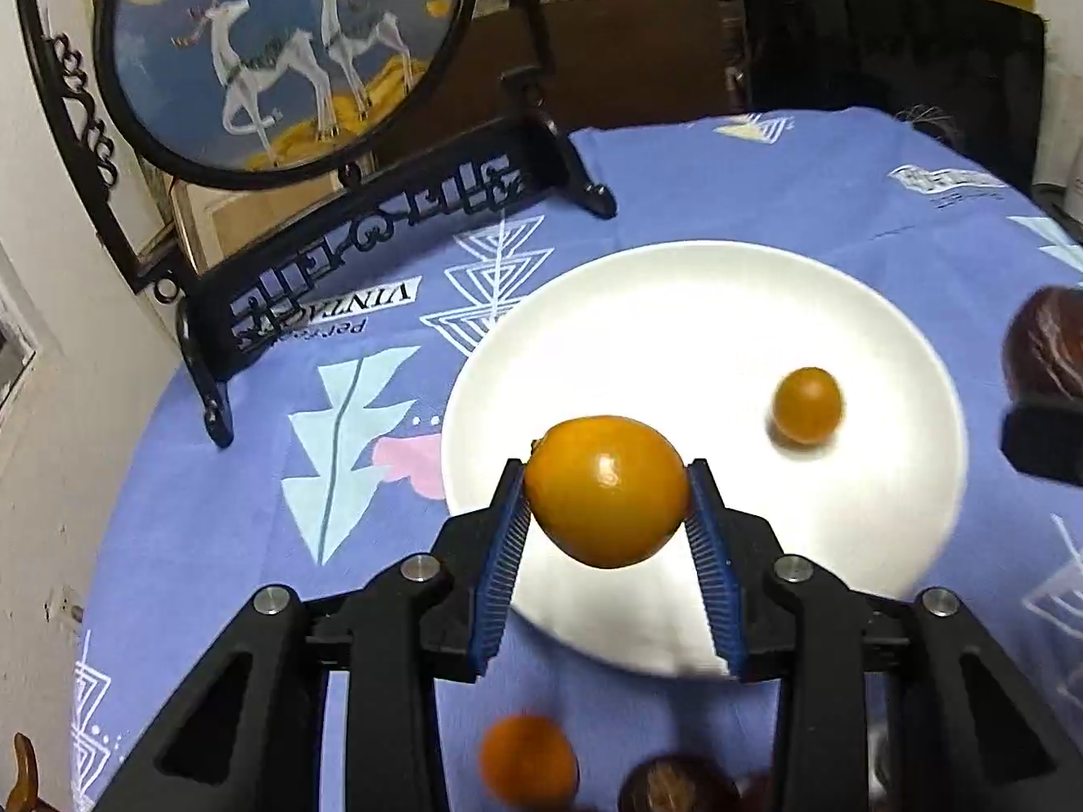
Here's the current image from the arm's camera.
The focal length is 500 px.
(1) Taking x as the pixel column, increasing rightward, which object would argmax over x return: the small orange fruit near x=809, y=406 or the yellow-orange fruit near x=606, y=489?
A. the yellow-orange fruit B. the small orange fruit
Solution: B. the small orange fruit
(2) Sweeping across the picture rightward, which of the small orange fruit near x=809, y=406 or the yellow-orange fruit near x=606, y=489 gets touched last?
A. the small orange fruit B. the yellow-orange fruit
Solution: A. the small orange fruit
